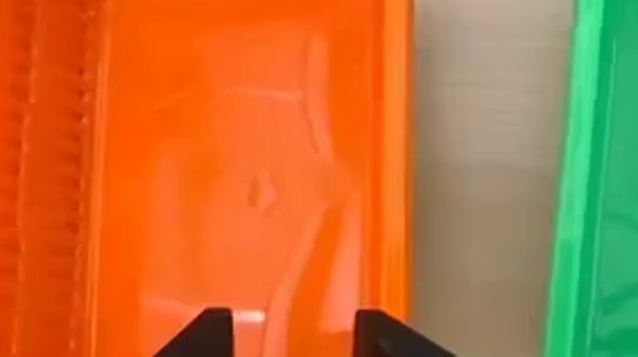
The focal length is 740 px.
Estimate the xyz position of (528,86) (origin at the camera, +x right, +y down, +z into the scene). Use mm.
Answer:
(59, -26, 223)

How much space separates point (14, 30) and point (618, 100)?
0.169 m

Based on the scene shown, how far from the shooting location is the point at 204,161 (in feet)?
0.765

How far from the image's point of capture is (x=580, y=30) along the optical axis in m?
0.156

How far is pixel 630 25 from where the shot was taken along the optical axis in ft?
0.716

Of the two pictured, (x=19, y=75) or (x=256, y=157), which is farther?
(x=256, y=157)

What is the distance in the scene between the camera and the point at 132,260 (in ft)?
0.752

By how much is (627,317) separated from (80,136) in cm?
16.9

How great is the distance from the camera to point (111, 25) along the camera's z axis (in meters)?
0.237

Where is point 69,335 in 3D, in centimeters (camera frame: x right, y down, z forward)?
(-7.8, 4.9, 21.9)

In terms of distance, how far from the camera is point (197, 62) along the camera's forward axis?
238 millimetres

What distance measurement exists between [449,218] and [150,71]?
106 millimetres

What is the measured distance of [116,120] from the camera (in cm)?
23.6

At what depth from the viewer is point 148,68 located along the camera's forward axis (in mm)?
238

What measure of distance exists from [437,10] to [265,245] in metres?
0.088

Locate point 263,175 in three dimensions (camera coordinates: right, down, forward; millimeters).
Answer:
(-18, -1, 230)

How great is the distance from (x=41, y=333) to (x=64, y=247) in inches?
1.10

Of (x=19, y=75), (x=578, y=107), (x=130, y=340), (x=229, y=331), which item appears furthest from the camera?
(x=130, y=340)

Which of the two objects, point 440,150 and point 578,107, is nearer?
point 578,107

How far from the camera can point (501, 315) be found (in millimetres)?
214

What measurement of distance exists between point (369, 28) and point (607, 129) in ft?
0.239

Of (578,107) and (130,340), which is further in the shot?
(130,340)

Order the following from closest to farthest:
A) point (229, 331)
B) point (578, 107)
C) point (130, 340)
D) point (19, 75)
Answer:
1. point (229, 331)
2. point (578, 107)
3. point (19, 75)
4. point (130, 340)
